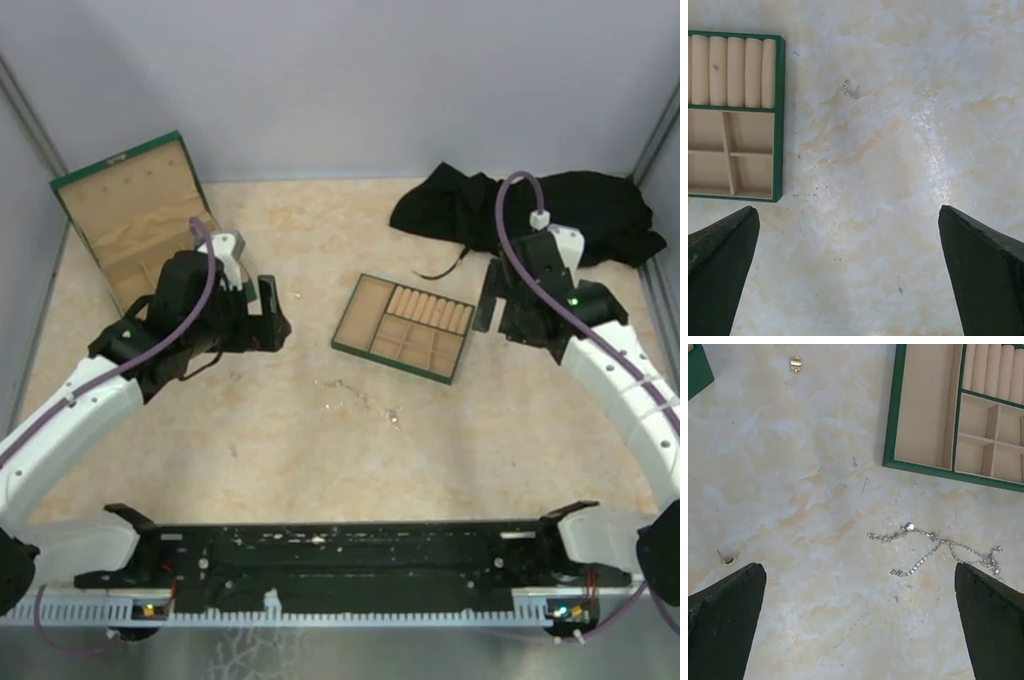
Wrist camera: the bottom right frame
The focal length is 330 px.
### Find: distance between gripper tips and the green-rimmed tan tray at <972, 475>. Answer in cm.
Close to 23.8 centimetres.

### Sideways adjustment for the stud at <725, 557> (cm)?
About 12.1 centimetres left, I think.

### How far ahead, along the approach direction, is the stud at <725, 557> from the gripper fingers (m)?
0.093 metres along the approach axis.

